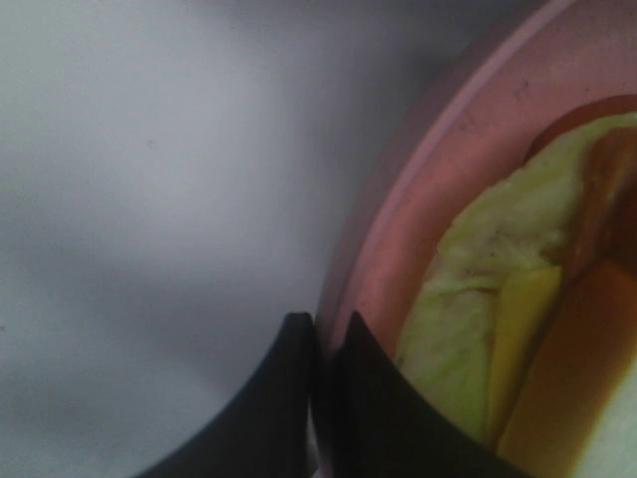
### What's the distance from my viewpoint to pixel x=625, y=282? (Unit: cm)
About 10 centimeters

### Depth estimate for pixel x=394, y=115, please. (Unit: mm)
About 236 millimeters

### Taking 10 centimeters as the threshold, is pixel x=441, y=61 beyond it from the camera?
Yes

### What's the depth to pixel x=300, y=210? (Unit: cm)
About 23 centimeters

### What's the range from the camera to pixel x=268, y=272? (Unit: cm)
About 23 centimeters

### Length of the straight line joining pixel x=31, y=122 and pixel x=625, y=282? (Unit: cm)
About 19 centimeters

